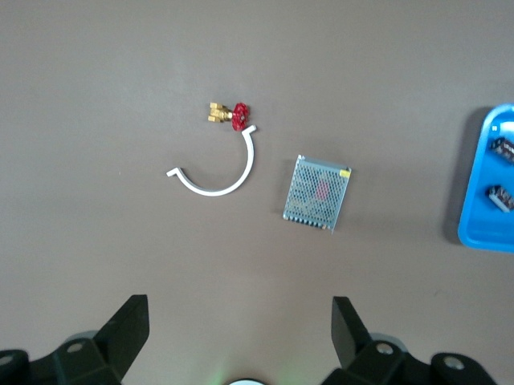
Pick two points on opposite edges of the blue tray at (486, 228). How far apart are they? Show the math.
True size ≈ 24.0 cm
Edges: (485, 118), (485, 249)
Apparent size = 249 − 118 = 131 px
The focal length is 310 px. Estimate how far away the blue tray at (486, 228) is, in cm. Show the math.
Depth = focal length × true size / apparent size = 310 × 24.0 / 131 = 56.8 cm
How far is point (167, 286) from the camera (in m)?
0.69
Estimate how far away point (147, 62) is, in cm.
59.9
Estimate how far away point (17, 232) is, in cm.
70.0
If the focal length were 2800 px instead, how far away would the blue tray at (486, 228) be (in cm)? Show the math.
Depth = focal length × true size / apparent size = 2800 × 24.0 / 131 = 513.0 cm
